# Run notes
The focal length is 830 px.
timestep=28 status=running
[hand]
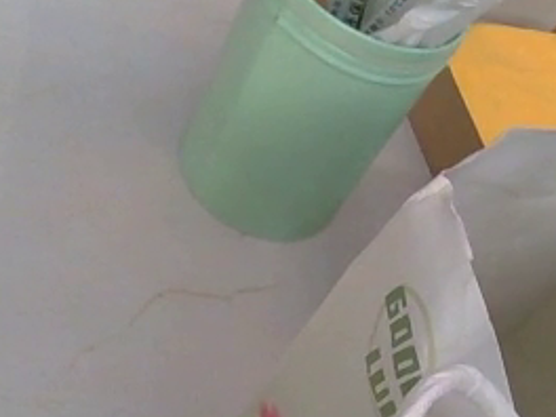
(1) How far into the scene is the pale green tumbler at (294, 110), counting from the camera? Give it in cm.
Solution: 41.1 centimetres
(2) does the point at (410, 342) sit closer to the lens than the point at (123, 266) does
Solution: yes
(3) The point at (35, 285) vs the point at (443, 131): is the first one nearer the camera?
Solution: yes
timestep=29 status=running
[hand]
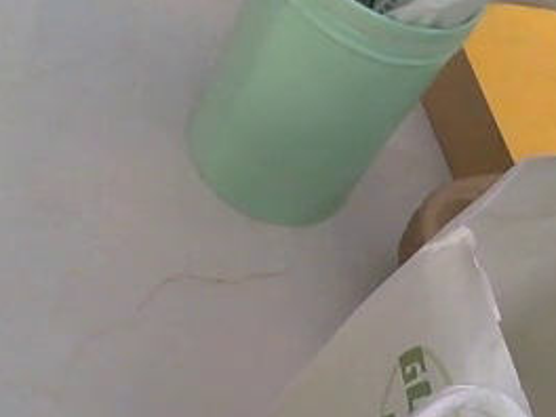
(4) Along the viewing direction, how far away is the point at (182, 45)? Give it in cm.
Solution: 53.4 centimetres
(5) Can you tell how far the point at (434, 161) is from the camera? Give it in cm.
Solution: 56.1 centimetres
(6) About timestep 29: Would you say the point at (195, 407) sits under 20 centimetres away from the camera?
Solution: no
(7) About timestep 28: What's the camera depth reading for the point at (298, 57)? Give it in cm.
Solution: 39.0 centimetres
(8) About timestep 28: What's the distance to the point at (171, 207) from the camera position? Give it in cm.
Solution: 47.6 centimetres
